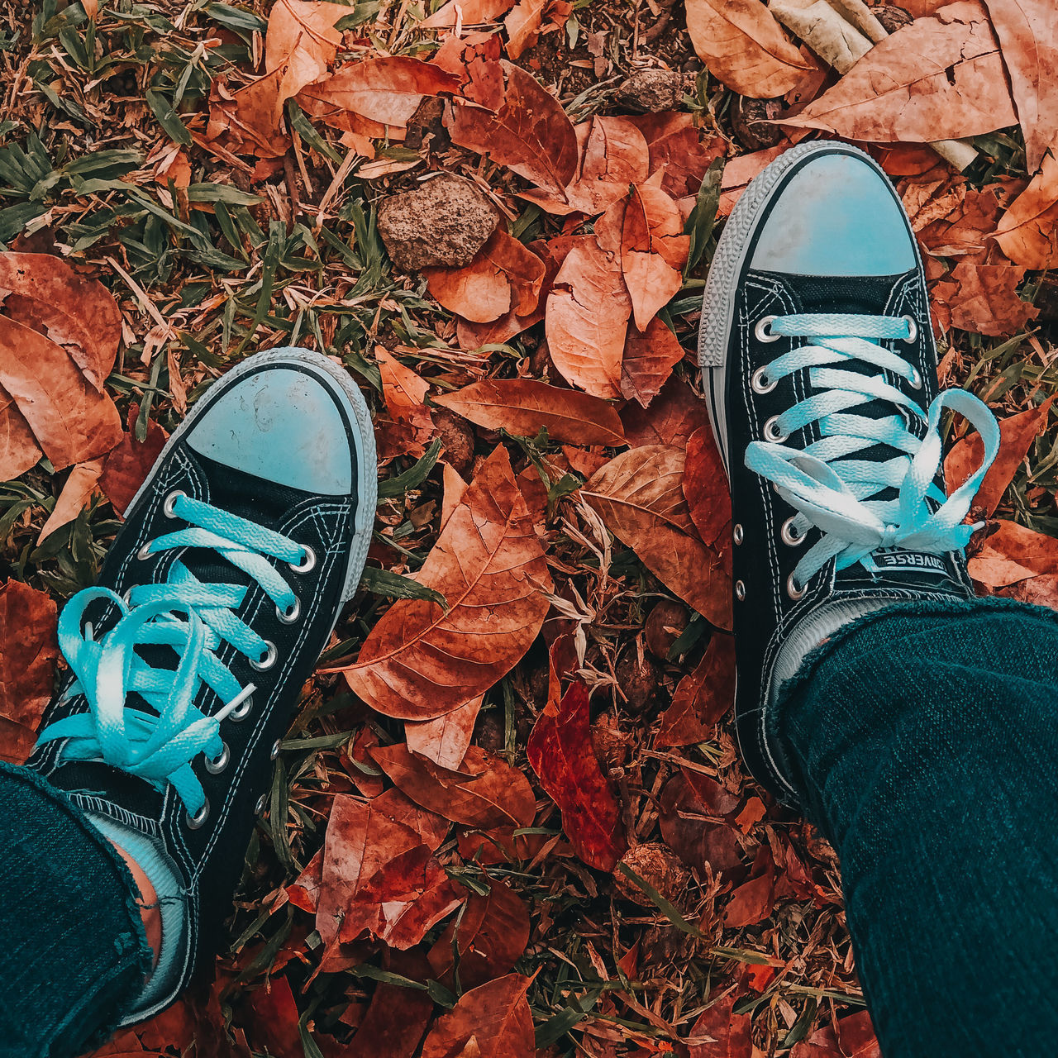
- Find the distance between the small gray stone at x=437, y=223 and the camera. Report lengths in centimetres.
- 47.3 centimetres
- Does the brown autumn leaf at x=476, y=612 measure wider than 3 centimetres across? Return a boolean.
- true
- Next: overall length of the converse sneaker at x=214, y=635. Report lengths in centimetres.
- 27.9 centimetres
